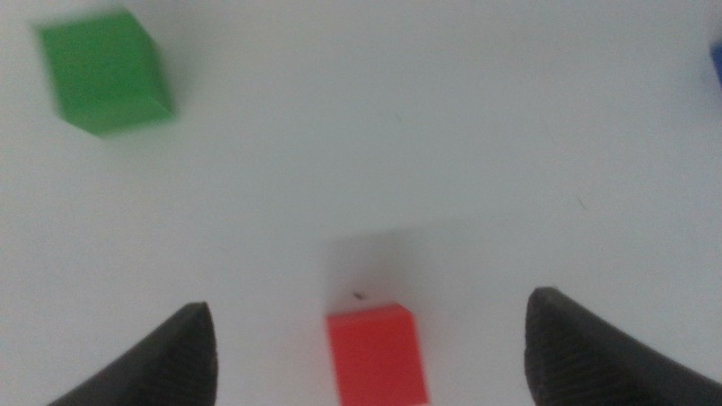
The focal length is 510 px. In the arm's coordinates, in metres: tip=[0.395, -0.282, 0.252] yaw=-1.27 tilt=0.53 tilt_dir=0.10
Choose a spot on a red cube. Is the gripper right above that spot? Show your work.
Red cube: pixel (378, 355)
Going straight down, the gripper lands at: (336, 294)
Gap right in the picture ≈ 0.016 m
Gap up in the picture ≈ -0.029 m
Picture right, in the arm's axes = (cos(yaw), sin(yaw)) = (cos(-1.27), sin(-1.27)) = (0.296, -0.955)
Picture up, in the arm's axes = (-sin(yaw), cos(yaw)) = (0.955, 0.296)
Move = gap right * picture right + gap up * picture up = 0.016 * (0.296, -0.955) + (-0.029) * (0.955, 0.296) = (-0.023, -0.024) m
Target = tip + move = (0.395, -0.282) + (-0.023, -0.024) = (0.372, -0.306) m
Distance to move = sqrt((-0.023)^2 + (-0.024)^2) = 0.033 m
Lined up (within 0.02 m)? 0.033 >= 0.02, so no
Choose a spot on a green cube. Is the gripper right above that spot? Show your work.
Green cube: pixel (105, 72)
Going straight down, the gripper lands at: (336, 294)
Gap right in the picture ≈ -0.124 m
Gap up in the picture ≈ 0.127 m
Picture right, in the arm's axes = (cos(yaw), sin(yaw)) = (cos(-1.27), sin(-1.27)) = (0.296, -0.955)
Picture up, in the arm's axes = (-sin(yaw), cos(yaw)) = (0.955, 0.296)
Move = gap right * picture right + gap up * picture up = -0.124 * (0.296, -0.955) + 0.127 * (0.955, 0.296) = (0.085, 0.156) m
Target = tip + move = (0.395, -0.282) + (0.085, 0.156) = (0.480, -0.126) m
Distance to move = sqrt(0.085^2 + 0.156^2) = 0.178 m
Lined up (within 0.02 m)? 0.178 >= 0.02, so no
